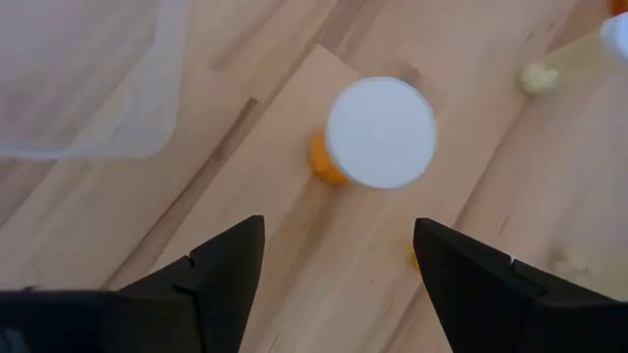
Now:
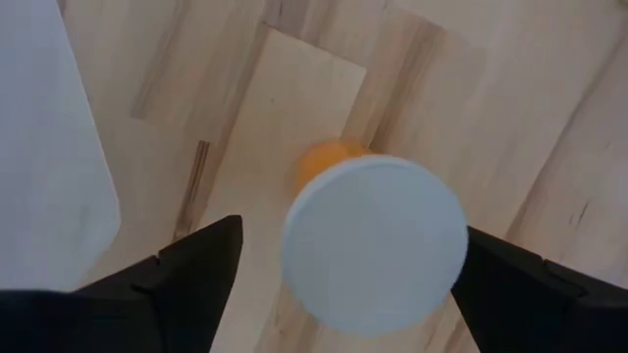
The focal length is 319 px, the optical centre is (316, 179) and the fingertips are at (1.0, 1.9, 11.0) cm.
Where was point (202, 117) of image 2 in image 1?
[258, 82]
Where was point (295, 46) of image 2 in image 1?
[330, 57]
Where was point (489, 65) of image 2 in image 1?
[448, 105]
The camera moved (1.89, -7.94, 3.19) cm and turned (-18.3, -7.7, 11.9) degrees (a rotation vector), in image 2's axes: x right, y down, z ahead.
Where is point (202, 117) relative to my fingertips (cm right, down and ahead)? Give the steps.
In image 1: (258, 82)
Lens distortion: small
Without the rotation = (258, 82) rotated by (18.3, 7.7, -11.9) degrees = (263, -29)
Disparity in y = -29 - 117 = -146 px
Pixels from centre = -29 - 179 = -208 px
Depth = (focal length × move down - pixels from centre × move ahead) / disparity = (319 × (-7.94) - (-208) × 3.19) / (-146) = (-2532.86 - (-663.52)) / (-146) = -1869.34 / (-146) = 12.8 cm
Right of the camera = (x - centre x) × depth / focal length = (202 - 316) × 12.8 / 319 = -4.6 cm
Down from the camera = (y - centre y) × depth / focal length = (117 - 179) × 12.8 / 319 = -2.5 cm
Offset = (right, down, depth) - fingertips = (-4.6, -2.5, 12.8) - (1.0, 1.9, 11.0) = (-5.6, -4.4, 1.8) cm
Between the fingers? no
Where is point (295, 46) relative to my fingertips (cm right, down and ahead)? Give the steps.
In image 1: (330, 57)
Lens distortion: small
Without the rotation = (330, 57) rotated by (18.3, 7.7, -11.9) degrees = (337, -88)
Disparity in y = -88 - 46 = -134 px
Pixels from centre = -88 - 179 = -267 px
Depth = (focal length × move down - pixels from centre × move ahead) / disparity = (319 × (-7.94) - (-267) × 3.19) / (-134) = (-2532.86 - (-851.73)) / (-134) = -1681.13 / (-134) = 12.5 cm
Right of the camera = (x - centre x) × depth / focal length = (295 - 316) × 12.5 / 319 = -0.8 cm
Down from the camera = (y - centre y) × depth / focal length = (46 - 179) × 12.5 / 319 = -5.2 cm
Offset = (right, down, depth) - fingertips = (-0.8, -5.2, 12.5) - (1.0, 1.9, 11.0) = (-1.8, -7.1, 1.5) cm
Between the fingers? no
